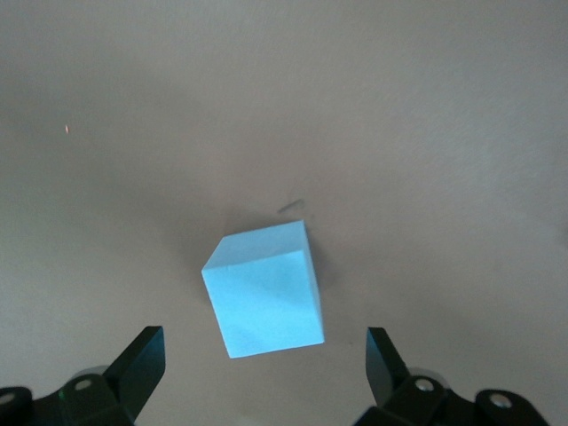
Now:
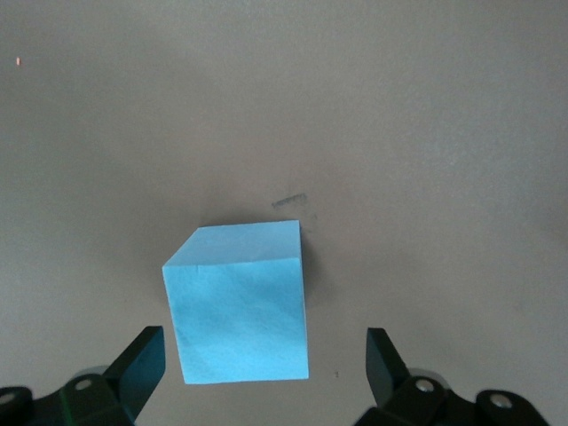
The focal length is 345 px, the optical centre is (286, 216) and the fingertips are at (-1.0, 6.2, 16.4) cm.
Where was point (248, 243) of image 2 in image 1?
[264, 244]
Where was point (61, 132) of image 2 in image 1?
[105, 177]
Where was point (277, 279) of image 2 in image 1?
[288, 269]
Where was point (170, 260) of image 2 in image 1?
[206, 265]
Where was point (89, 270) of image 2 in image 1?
[143, 279]
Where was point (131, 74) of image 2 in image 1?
[151, 122]
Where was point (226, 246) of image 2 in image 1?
[247, 249]
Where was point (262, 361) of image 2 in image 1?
[286, 333]
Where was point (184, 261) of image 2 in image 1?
[216, 264]
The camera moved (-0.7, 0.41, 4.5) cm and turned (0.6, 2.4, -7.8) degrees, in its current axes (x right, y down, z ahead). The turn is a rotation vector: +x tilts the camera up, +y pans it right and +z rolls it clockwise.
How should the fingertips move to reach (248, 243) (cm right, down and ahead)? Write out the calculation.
Match in image 1: (264, 244)
Lens distortion: small
With the camera's turn undone = (264, 244) rotated by (-0.6, -2.4, 7.8) degrees = (246, 243)
Parallax in x = 246 - 248 = -2 px, too small to triangulate
Depth by eye: about 16.5 cm
Right of the camera = (x - centre x) * depth / focal length = (248 - 286) * 16.5 / 345 = -1.8 cm
Down from the camera = (y - centre y) * depth / focal length = (243 - 216) * 16.5 / 345 = 1.3 cm
Offset = (right, down, depth) - fingertips = (-1.8, 1.3, 16.5) - (-1.0, 6.2, 16.4) = (-0.8, -4.9, 0.1) cm
Between the fingers? no
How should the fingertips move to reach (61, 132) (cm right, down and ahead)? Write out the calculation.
Match in image 1: (105, 177)
Lens distortion: small
With the camera's turn undone = (105, 177) rotated by (-0.6, -2.4, 7.8) degrees = (93, 154)
Parallax in x = 93 - 61 = 32 px
Pixels from centre = 93 - 286 = -193 px
Depth = (focal length * move right - pixels from centre * move ahead) / parallax = (345 * (-0.7) - (-193) * 4.5) / 32 = (-241.5 - (-868.5)) / 32 = 627 / 32 = 19.6 cm
Right of the camera = (x - centre x) * depth / focal length = (61 - 286) * 19.6 / 345 = -12.8 cm
Down from the camera = (y - centre y) * depth / focal length = (132 - 216) * 19.6 / 345 = -4.8 cm
Offset = (right, down, depth) - fingertips = (-12.8, -4.8, 19.6) - (-1.0, 6.2, 16.4) = (-11.8, -11.0, 3.2) cm
Between the fingers? no
